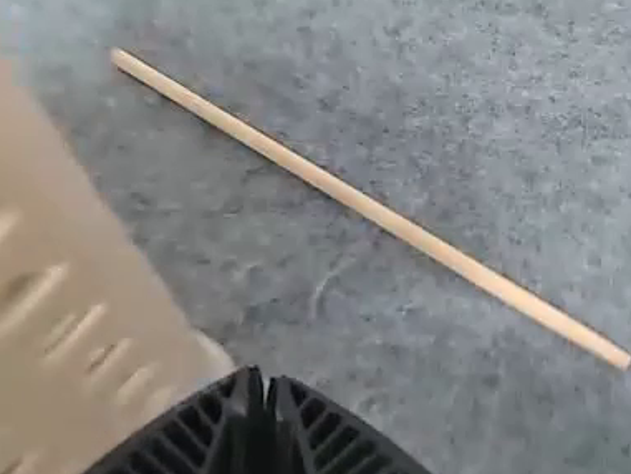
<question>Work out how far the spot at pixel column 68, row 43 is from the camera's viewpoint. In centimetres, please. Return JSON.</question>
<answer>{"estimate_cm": 29.8}</answer>
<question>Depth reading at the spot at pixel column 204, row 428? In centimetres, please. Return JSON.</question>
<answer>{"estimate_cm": 11.4}</answer>
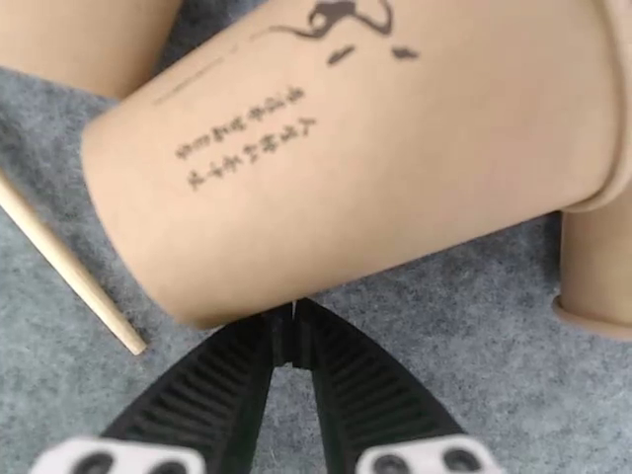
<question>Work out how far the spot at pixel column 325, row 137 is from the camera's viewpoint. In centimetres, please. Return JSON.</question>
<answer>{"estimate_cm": 7.5}</answer>
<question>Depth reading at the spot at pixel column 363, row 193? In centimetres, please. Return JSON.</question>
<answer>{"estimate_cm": 7.7}</answer>
